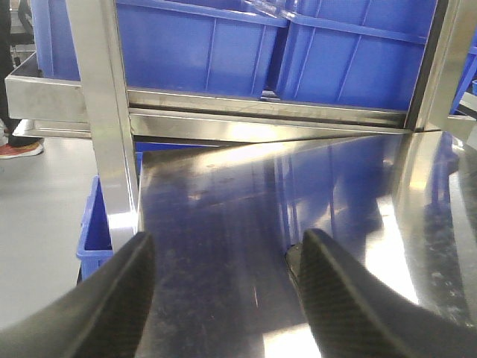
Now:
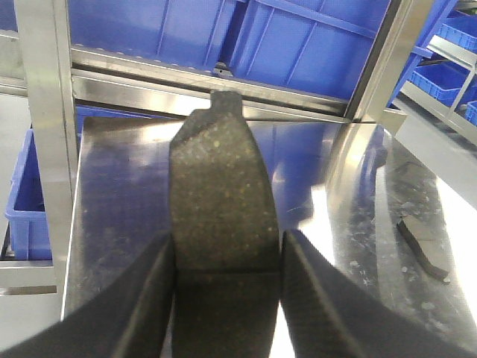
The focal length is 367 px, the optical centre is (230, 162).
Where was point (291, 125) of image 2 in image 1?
[348, 141]
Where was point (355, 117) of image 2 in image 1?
[417, 126]
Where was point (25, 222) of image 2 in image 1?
[95, 261]
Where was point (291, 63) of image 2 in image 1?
[340, 80]
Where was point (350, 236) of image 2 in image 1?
[428, 246]
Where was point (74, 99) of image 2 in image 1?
[133, 136]
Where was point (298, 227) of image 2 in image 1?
[365, 240]
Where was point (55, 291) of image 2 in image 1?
hidden
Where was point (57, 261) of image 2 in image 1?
hidden
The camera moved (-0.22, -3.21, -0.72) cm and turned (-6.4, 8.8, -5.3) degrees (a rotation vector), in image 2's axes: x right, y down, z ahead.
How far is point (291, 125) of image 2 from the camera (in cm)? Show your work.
Match in image 1: (348, 141)
Lens distortion: small
Corrected for the turn = (348, 141) rotated by (6.4, -8.8, 5.3) degrees = (292, 109)
Shift in y = 109 - 125 = -16 px
Pixels from centre = 109 - 162 = -53 px
Depth = (focal length * move down - pixels from centre * move ahead) / shift = (367 * (-3.21) - (-53) * (-0.72)) / (-16) = (-1178.07 - 38.16) / (-16) = -1216.23 / (-16) = 76.0 cm
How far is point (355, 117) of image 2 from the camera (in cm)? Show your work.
Match in image 1: (417, 126)
Lens distortion: small
Corrected for the turn = (417, 126) rotated by (6.4, -8.8, 5.3) degrees = (357, 102)
Shift in y = 102 - 117 = -15 px
Pixels from centre = 102 - 162 = -60 px
Depth = (focal length * move down - pixels from centre * move ahead) / shift = (367 * (-3.21) - (-60) * (-0.72)) / (-15) = (-1178.07 - 43.2) / (-15) = -1221.27 / (-15) = 81.4 cm
